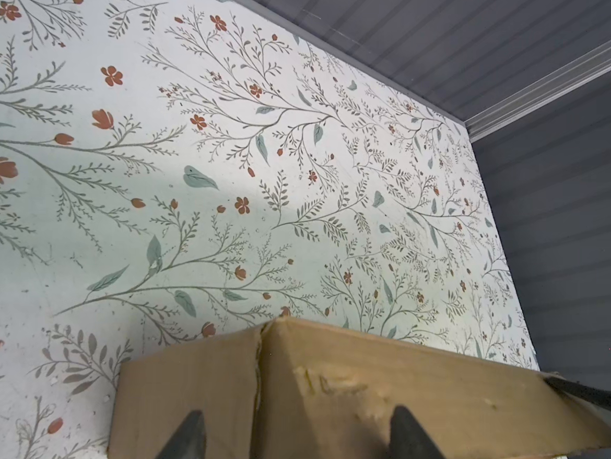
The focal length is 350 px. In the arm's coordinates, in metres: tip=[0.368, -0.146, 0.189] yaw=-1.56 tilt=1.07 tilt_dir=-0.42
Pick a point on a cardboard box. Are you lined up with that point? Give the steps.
Cardboard box: at (297, 387)
Going straight down, the gripper lands at: (293, 431)
Offset right in the image ≈ -0.001 m
Offset up in the image ≈ 0.010 m
Image right, in the arm's axes = (cos(yaw), sin(yaw)) = (cos(-1.56), sin(-1.56)) = (0.011, -1.000)
Image up, in the arm's axes = (-sin(yaw), cos(yaw)) = (1.000, 0.011)
Move = offset right · image right + offset up · image up = -0.001 · (0.011, -1.000) + 0.010 · (1.000, 0.011) = (0.010, 0.001) m
New position = tip + move = (0.368, -0.146) + (0.010, 0.001) = (0.378, -0.145) m
Length of the move = √(0.010² + 0.001²) = 0.010 m
Lined up (within 0.02 m)? 0.010 < 0.02, so yes
